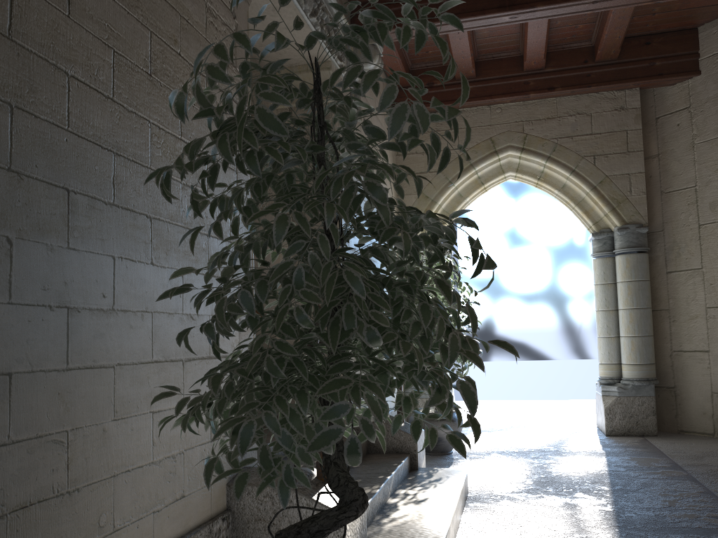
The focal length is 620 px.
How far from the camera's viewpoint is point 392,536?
7.71 feet

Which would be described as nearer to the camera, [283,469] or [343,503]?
[283,469]

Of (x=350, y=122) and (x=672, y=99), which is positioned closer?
(x=350, y=122)

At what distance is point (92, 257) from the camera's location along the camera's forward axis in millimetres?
1499

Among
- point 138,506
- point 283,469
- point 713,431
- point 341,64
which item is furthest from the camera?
point 713,431

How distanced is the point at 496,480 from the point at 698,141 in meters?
3.35

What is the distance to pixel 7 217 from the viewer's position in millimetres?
1248

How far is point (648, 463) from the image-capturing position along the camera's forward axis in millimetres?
4060

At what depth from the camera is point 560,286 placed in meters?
7.14

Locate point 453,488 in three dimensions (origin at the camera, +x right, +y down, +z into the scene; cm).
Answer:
(47, 94, 307)

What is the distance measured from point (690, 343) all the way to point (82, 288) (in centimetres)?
500

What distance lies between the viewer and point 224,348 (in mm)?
2160

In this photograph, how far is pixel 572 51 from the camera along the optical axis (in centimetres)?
532

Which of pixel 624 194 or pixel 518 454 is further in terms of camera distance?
pixel 624 194

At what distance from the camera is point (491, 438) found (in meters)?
5.22

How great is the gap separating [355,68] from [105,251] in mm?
787

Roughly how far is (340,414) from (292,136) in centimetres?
60

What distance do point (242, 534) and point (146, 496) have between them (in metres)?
0.54

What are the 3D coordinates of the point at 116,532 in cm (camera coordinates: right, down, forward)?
(-60, 58, 153)

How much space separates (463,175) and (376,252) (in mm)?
4396

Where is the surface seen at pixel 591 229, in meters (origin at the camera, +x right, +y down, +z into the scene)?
(2.06, -0.61, 5.52)

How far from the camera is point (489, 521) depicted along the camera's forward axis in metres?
2.90

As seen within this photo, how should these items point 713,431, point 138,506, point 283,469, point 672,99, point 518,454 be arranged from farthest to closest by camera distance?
1. point 672,99
2. point 713,431
3. point 518,454
4. point 138,506
5. point 283,469
